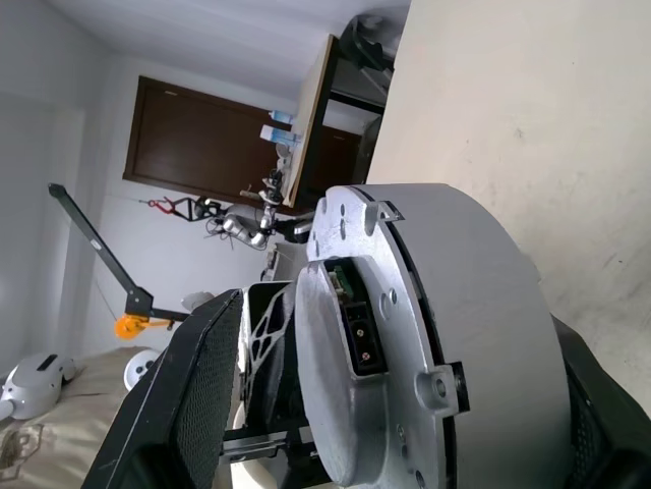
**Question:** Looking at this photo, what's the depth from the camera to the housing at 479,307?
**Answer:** I'd estimate 0.067 m.

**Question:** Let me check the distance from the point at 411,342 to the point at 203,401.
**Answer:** Somewhere around 0.039 m.

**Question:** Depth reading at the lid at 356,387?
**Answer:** Around 0.077 m.

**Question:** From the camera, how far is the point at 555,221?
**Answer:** The depth is 0.249 m.

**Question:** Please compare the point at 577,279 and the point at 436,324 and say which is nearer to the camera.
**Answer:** The point at 436,324 is closest.

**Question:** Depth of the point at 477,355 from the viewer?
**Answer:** Roughly 0.065 m.

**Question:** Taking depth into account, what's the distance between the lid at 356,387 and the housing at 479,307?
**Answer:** I'd say 0.028 m.

